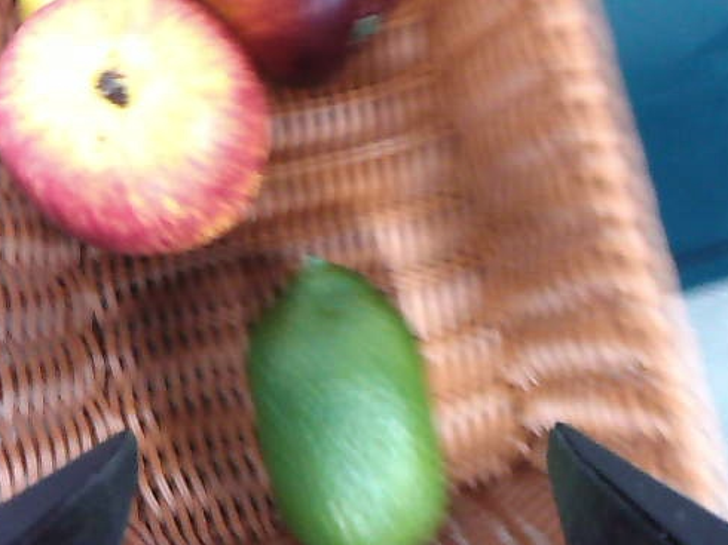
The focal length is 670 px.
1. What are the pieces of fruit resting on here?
A brown woven wicker basket
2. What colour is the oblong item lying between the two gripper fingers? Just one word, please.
Green
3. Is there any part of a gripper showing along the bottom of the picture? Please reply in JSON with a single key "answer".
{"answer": "yes"}
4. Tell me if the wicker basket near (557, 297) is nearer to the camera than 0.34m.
yes
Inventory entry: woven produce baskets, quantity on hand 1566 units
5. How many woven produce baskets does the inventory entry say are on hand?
The entry lists 1566 units on hand.
